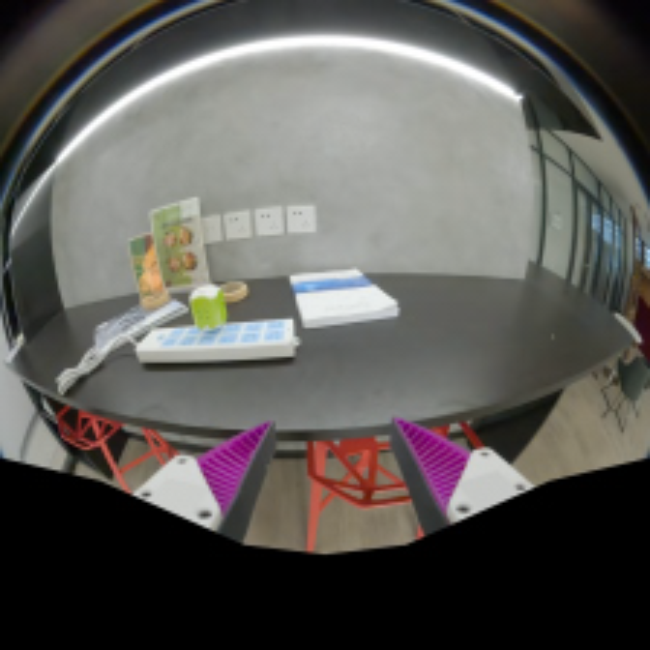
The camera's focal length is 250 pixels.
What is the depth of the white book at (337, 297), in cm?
62.2
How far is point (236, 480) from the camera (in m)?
0.09
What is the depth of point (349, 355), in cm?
43.9
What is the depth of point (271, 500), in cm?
106.4
